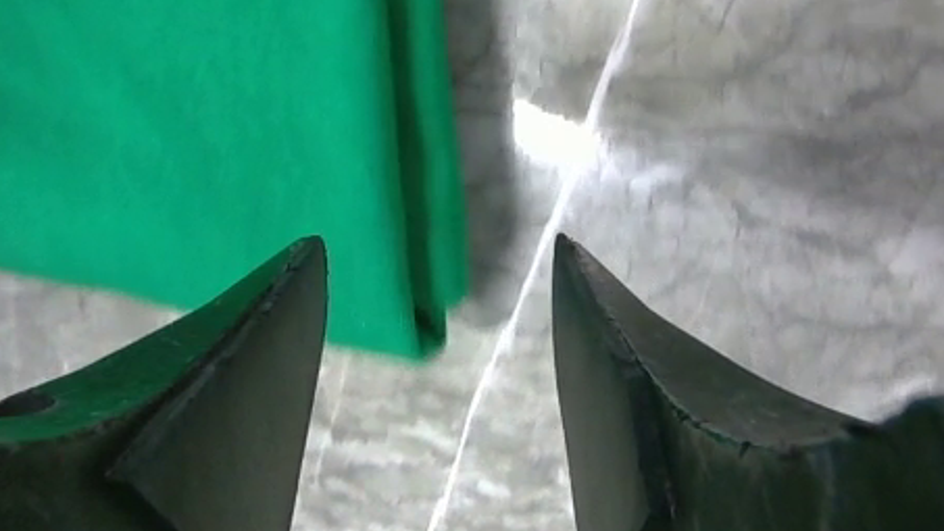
### how much left or right till im lined up with the green cloth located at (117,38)
Roughly is fine. Reply in plain English.
The lateral shift required before the jaws line up with the green cloth is 0.08 m left.

### Report the depth value at the green cloth. Roughly is fine. Reply in plain English.
The camera sees the green cloth at a depth of 0.20 m.

